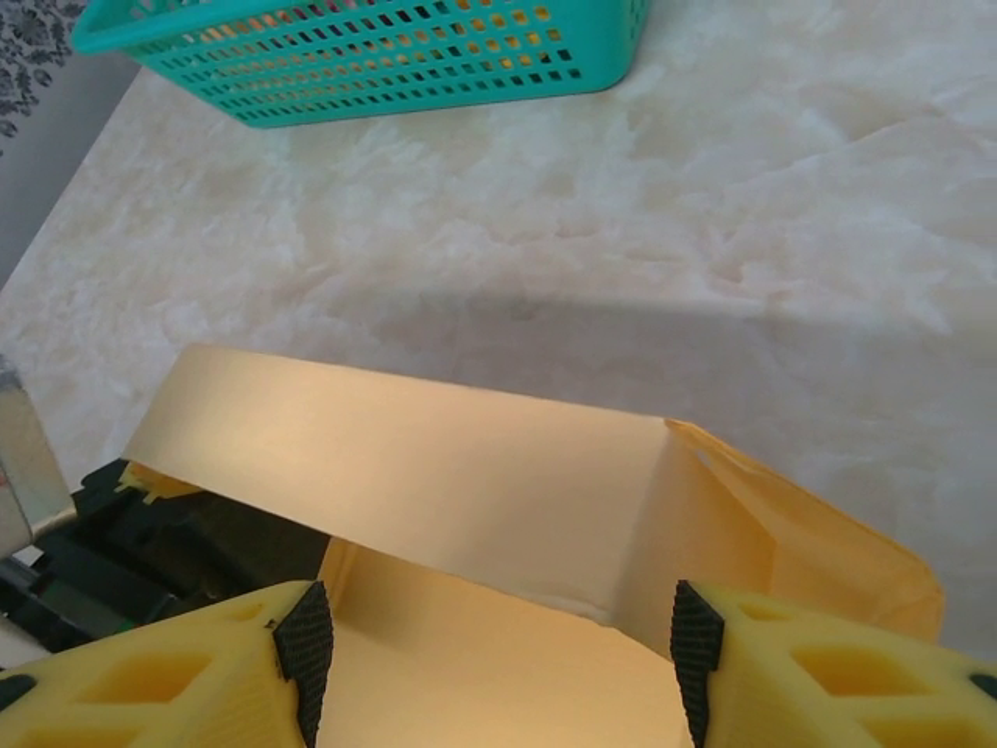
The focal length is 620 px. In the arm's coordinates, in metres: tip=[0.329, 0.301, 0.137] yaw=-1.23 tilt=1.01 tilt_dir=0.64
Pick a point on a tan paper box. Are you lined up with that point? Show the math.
Tan paper box: pixel (461, 494)
Where the gripper would land, going straight down: (548, 625)
Error right in the picture: about -0.017 m
Error up in the picture: about 0.026 m
Picture right, in the arm's axes = (cos(yaw), sin(yaw)) = (cos(-1.23), sin(-1.23)) = (0.334, -0.942)
Picture up, in the arm's axes = (-sin(yaw), cos(yaw)) = (0.942, 0.334)
Move = error right * picture right + error up * picture up = -0.017 * (0.334, -0.942) + 0.026 * (0.942, 0.334) = (0.019, 0.025) m
Target = tip + move = (0.329, 0.301) + (0.019, 0.025) = (0.348, 0.326) m
Length of the move = sqrt(0.019^2 + 0.025^2) = 0.031 m
Lined up (within 0.02 m)? 0.031 >= 0.02, so no
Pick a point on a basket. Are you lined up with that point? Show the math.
Basket: pixel (274, 63)
Where the gripper would land, going straight down: (548, 625)
Error right in the picture: about -0.159 m
Error up in the picture: about 0.299 m
Picture right, in the arm's axes = (cos(yaw), sin(yaw)) = (cos(-1.23), sin(-1.23)) = (0.334, -0.942)
Picture up, in the arm's axes = (-sin(yaw), cos(yaw)) = (0.942, 0.334)
Move = error right * picture right + error up * picture up = -0.159 * (0.334, -0.942) + 0.299 * (0.942, 0.334) = (0.229, 0.250) m
Target = tip + move = (0.329, 0.301) + (0.229, 0.250) = (0.558, 0.551) m
Length of the move = sqrt(0.229^2 + 0.250^2) = 0.339 m
Lined up (within 0.02 m)? 0.339 >= 0.02, so no
